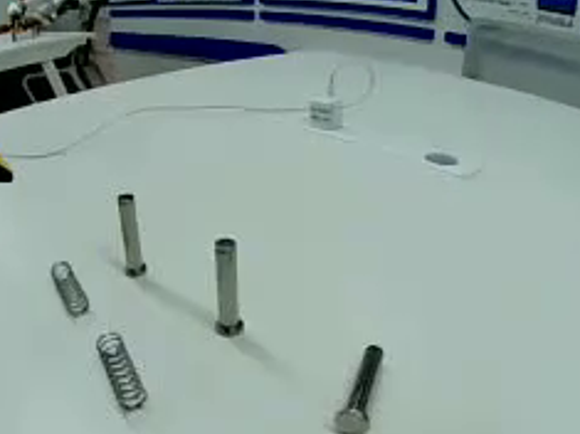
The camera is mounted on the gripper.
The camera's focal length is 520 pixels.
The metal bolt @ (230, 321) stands 5.6 centimetres high.
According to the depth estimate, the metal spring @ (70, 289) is 33.7 centimetres from the camera.
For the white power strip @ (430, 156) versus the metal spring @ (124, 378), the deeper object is the white power strip.
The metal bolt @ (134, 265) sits 35.9 centimetres from the camera.
